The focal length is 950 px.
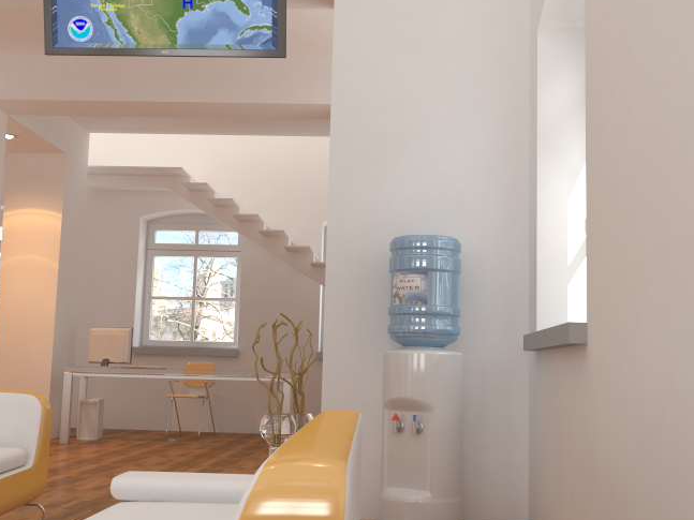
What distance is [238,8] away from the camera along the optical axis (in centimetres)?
536

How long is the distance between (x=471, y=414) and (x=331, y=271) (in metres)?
1.09

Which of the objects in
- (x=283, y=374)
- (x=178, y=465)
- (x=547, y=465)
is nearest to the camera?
(x=547, y=465)

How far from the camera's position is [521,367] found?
17.0ft

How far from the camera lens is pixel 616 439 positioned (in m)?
3.07

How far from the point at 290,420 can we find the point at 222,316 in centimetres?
878

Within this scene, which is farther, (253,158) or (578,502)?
(253,158)

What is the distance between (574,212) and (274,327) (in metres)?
1.76

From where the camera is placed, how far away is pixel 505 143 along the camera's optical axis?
5.32 meters

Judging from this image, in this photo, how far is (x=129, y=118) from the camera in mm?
10144

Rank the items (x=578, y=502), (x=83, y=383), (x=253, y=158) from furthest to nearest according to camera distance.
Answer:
(x=253, y=158)
(x=83, y=383)
(x=578, y=502)

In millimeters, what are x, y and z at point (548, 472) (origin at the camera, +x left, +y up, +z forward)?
(-934, -983, 4417)

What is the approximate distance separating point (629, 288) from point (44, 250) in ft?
26.7

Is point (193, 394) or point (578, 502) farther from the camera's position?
point (193, 394)

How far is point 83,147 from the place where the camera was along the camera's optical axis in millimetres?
10621

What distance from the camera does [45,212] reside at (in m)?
10.0

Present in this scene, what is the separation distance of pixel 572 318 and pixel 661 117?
2.40 metres

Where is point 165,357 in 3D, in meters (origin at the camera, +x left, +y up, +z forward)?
(2.23, -1.20, 11.72)

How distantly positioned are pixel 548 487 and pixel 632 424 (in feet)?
5.39

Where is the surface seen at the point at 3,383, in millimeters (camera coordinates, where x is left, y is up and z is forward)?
(3535, -1270, 9847)

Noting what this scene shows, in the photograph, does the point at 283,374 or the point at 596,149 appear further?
the point at 283,374

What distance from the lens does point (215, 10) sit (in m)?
5.37

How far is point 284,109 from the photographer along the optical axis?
8.14m
